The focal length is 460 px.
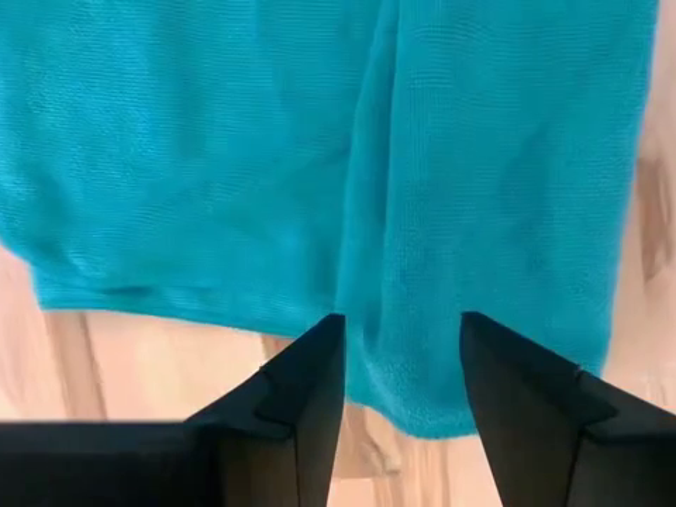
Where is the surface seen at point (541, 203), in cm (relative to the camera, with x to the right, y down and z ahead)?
(6.5, -1.6, 14.1)

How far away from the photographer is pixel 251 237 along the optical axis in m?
0.17

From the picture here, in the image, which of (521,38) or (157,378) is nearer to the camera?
(521,38)

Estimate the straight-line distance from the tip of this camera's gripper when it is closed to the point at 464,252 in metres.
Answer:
0.05

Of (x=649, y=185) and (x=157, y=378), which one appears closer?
(x=649, y=185)

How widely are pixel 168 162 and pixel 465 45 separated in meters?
0.11

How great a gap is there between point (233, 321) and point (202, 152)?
6.2cm

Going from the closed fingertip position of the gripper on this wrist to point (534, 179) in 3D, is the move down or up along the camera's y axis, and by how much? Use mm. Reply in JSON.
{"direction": "up", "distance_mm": 44}

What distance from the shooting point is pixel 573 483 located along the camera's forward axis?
0.193 ft

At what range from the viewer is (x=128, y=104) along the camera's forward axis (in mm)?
168

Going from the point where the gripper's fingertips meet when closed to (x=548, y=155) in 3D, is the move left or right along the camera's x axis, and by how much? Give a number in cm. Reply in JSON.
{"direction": "right", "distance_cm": 4.9}

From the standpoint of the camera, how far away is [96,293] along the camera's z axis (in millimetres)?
180

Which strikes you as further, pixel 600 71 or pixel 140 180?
pixel 140 180

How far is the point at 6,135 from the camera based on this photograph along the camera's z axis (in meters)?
0.18

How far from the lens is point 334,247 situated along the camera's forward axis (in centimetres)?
16.1

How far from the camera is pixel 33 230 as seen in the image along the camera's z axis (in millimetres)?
179

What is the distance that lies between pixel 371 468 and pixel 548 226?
11.0 centimetres

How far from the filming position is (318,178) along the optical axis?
0.522 feet

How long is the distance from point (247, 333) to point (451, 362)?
0.248 feet

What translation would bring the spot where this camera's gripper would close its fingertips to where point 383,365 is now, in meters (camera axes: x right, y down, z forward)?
(-0.002, 0.016, 0.040)

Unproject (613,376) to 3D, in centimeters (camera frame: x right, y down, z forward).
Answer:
(9.6, 4.3, 15.2)

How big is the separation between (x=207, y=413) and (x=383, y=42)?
0.13m

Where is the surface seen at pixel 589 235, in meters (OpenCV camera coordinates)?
(0.080, -0.006, 0.140)

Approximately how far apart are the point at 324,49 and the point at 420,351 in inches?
4.13

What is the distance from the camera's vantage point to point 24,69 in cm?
17.3
